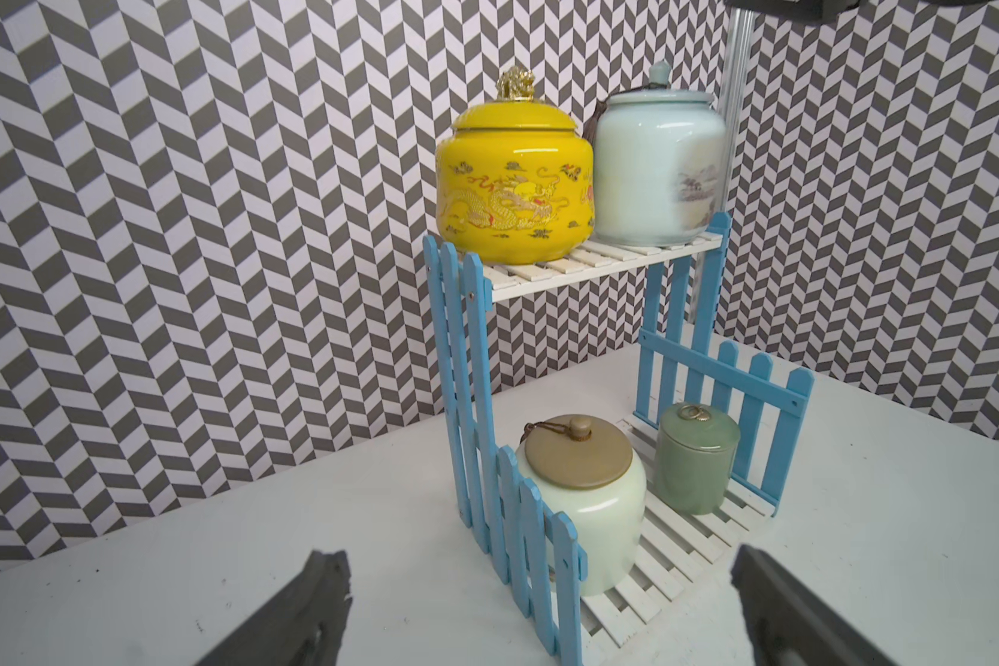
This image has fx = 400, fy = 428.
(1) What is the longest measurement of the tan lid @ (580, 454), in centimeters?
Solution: Looks like 9.7 cm.
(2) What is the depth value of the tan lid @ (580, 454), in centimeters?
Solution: Looks like 36.5 cm.
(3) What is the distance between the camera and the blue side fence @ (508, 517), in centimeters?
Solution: 32.3 cm from the camera.
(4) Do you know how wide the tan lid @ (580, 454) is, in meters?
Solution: Looks like 0.065 m.
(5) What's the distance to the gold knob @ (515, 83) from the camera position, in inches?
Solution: I'd say 11.8 in.
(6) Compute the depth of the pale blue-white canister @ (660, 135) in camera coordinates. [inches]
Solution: 13.1 in from the camera.
